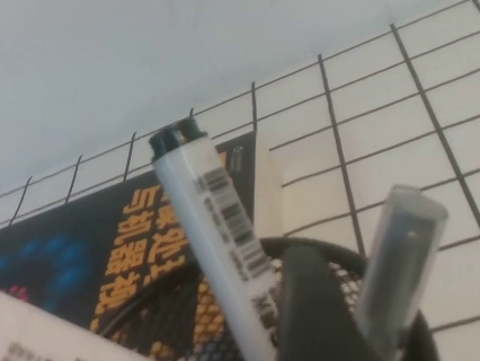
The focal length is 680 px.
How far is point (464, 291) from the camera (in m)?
0.257
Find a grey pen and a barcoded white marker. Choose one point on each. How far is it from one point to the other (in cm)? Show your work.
Grey pen: pixel (399, 246), depth ≈ 11.8 cm
Barcoded white marker: pixel (219, 246), depth ≈ 15.9 cm
Difference across the image ≈ 2.8 cm
Depth difference = 15.9 - 11.8 = 4.1 cm
Distance = √(difference across the image² + depth difference²) = √(2.8² + 4.1²) = 5.0 cm
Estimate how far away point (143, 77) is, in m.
0.500
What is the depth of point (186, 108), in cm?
51.2
